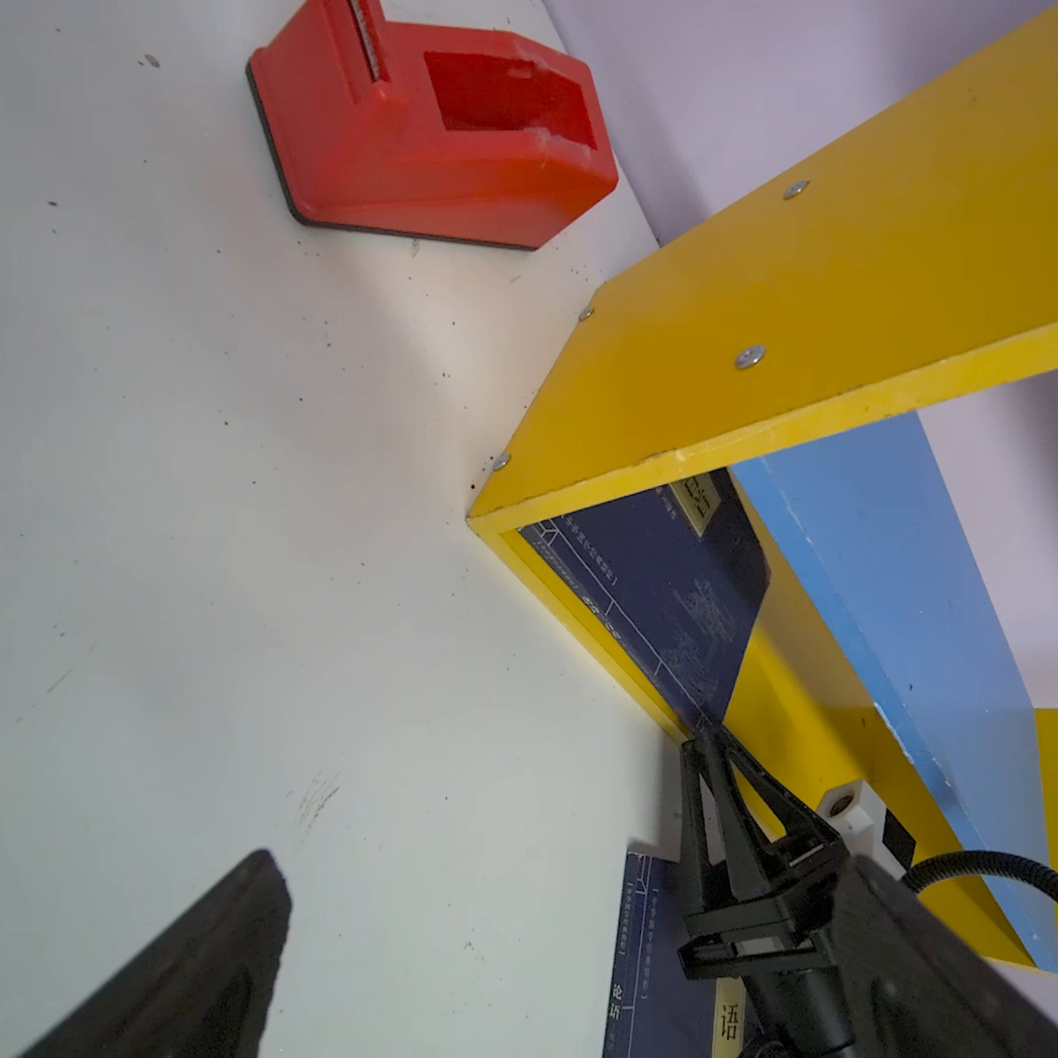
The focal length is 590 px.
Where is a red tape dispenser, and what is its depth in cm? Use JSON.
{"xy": [435, 130], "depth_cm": 23.5}
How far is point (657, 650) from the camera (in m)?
0.343
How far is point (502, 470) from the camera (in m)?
0.299
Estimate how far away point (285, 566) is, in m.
0.224
